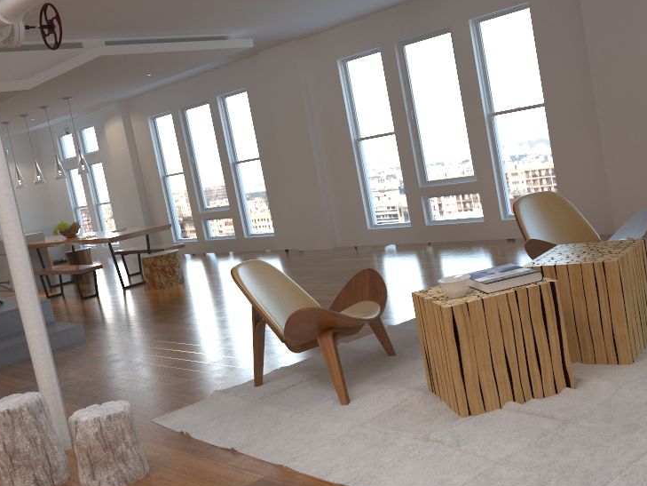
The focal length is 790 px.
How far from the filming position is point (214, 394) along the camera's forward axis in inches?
181

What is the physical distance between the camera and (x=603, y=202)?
7.38 m

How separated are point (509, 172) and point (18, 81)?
482cm

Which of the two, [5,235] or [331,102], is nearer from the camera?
[5,235]

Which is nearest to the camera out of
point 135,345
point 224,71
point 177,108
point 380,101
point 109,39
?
point 135,345

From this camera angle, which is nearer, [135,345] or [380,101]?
[135,345]

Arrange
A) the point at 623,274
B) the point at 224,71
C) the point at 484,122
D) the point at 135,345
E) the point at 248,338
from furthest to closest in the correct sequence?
1. the point at 224,71
2. the point at 484,122
3. the point at 135,345
4. the point at 248,338
5. the point at 623,274

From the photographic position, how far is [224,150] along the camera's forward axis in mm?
11798

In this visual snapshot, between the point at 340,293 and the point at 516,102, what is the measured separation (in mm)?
4132

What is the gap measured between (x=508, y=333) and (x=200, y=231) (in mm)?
9723

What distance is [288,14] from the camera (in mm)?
8073

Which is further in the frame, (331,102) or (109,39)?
(331,102)

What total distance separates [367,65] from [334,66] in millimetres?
481

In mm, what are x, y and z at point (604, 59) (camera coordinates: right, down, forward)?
(2531, -1646, 6917)

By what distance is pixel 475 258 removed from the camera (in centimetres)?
753

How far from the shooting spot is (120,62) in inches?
320

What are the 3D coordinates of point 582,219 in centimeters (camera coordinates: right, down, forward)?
(175, -16, 523)

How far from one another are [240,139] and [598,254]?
8.29 metres

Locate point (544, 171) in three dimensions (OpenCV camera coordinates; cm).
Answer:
(225, -72, 787)

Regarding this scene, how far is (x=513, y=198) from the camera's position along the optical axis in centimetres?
823

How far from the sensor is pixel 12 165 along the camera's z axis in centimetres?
1627

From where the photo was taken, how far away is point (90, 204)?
1547 centimetres

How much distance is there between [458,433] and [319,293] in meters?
4.00
